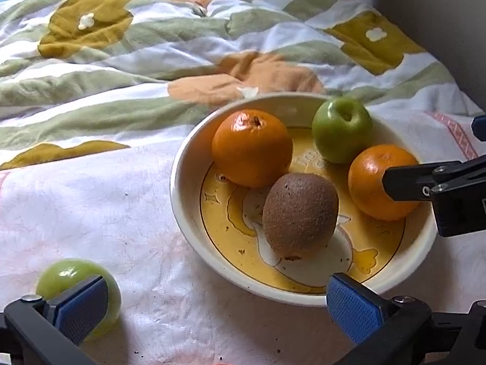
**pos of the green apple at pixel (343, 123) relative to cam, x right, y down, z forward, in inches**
[3.8, -2.1, 10.9]

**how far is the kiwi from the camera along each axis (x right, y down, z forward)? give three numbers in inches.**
[2.1, 0.5, 9.2]

